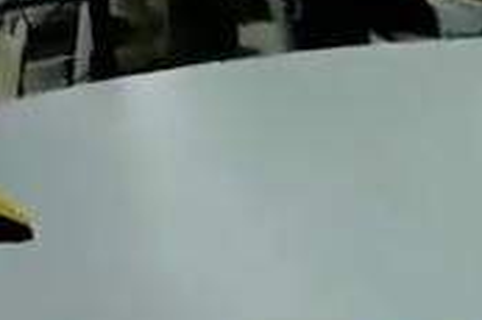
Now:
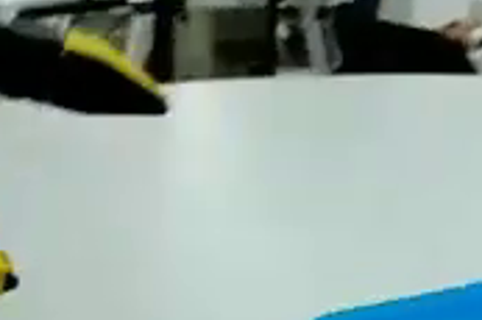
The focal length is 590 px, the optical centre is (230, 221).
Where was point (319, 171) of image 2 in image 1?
[251, 185]
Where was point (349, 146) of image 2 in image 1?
[286, 149]
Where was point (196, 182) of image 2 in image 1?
[121, 213]
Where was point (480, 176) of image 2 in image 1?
[426, 175]
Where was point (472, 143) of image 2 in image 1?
[419, 131]
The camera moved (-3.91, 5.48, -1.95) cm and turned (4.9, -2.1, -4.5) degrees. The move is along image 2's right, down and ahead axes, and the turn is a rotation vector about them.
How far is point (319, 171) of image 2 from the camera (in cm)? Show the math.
In image 1: (251, 185)
Lens distortion: small
Without the rotation = (251, 185) rotated by (-4.9, 2.1, 4.5) degrees = (273, 238)
Shift in y = 238 - 171 = 67 px
Pixels from centre = 238 - 221 = 17 px
Depth = (focal length · move down - pixels from centre · move ahead) / shift = (590 · 5.48 - 17 · (-1.95)) / 67 = (3233.2 - (-33.15)) / 67 = 3266.35 / 67 = 48.8 cm
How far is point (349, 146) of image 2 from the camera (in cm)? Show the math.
In image 1: (286, 149)
Lens distortion: small
Without the rotation = (286, 149) rotated by (-4.9, 2.1, 4.5) degrees = (311, 205)
Shift in y = 205 - 146 = 59 px
Pixels from centre = 205 - 221 = -16 px
Depth = (focal length · move down - pixels from centre · move ahead) / shift = (590 · 5.48 - (-16) · (-1.95)) / 59 = (3233.2 - 31.2) / 59 = 3202 / 59 = 54.3 cm
